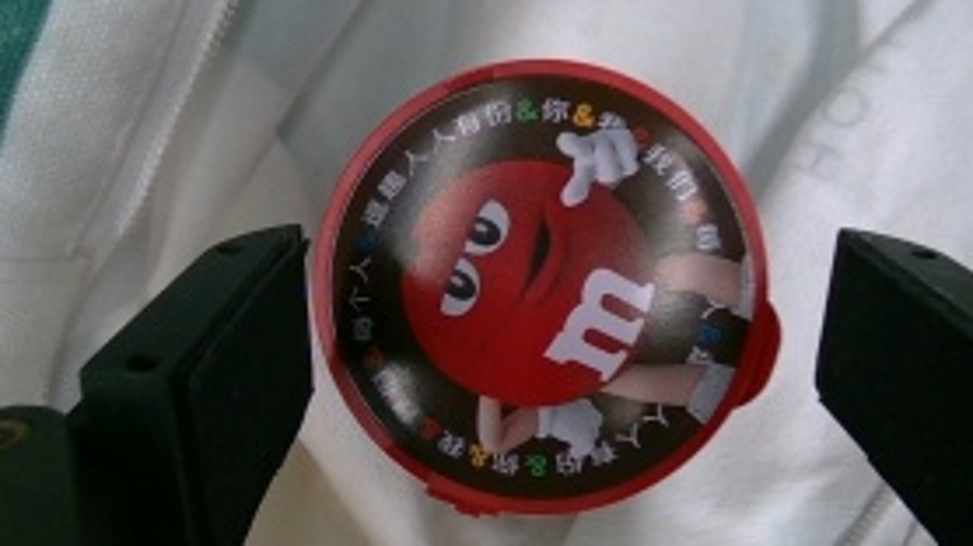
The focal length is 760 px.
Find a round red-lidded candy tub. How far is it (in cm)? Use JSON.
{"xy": [547, 285], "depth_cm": 10.5}
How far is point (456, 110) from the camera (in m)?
0.107
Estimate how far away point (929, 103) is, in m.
0.152
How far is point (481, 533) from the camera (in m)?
0.158
